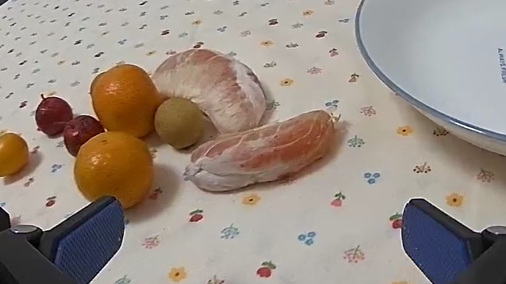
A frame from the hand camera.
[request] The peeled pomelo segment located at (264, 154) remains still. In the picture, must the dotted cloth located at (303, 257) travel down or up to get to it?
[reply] up
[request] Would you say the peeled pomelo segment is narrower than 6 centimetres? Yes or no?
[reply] yes
